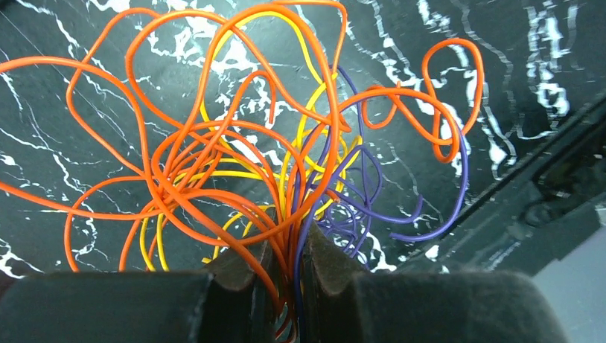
The picture puts pixel (131, 202) at a depth of 24 cm.
The picture puts pixel (99, 242) at a depth of 24 cm.
The picture puts pixel (431, 27) at a depth of 27 cm.
The picture puts pixel (250, 333) at a depth of 5 cm.
The picture puts pixel (345, 35) at a depth of 25 cm.
The picture puts pixel (200, 25) at a depth of 23 cm.
Between pixel (131, 202) and pixel (554, 112), the distance is 39 cm.
